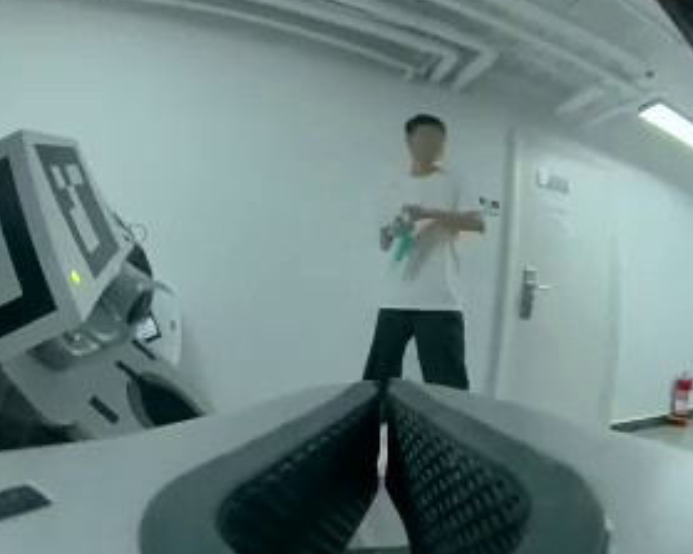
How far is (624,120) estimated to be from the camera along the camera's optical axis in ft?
7.59

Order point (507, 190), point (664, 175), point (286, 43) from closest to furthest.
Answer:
point (286, 43) < point (507, 190) < point (664, 175)

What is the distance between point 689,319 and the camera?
239.7cm

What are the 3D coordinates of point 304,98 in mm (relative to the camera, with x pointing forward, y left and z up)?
(1859, 240, 943)

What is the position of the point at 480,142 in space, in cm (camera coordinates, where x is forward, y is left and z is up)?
(206.0, -80.2, 78.5)

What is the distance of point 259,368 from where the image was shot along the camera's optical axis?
184.6cm

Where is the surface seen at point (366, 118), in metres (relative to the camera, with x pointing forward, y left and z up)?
(1.926, -0.101, 0.861)

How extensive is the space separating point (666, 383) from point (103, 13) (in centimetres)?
452.5

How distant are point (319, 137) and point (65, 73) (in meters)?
1.46

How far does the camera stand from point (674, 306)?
7.746ft

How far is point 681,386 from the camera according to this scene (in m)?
2.29

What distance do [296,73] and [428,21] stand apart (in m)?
0.76

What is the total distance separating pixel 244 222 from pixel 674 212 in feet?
10.51

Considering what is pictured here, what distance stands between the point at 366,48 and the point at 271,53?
526 mm

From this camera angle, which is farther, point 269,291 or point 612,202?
point 612,202

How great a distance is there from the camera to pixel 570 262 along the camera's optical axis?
7.115ft

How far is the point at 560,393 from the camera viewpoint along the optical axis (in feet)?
7.02

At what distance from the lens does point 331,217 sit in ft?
6.23

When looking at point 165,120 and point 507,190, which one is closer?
point 165,120

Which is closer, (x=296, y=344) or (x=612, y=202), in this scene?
(x=296, y=344)

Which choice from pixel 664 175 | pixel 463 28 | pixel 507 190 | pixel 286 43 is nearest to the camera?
pixel 463 28

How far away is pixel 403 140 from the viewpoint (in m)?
1.97

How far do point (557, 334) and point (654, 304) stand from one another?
0.99 metres
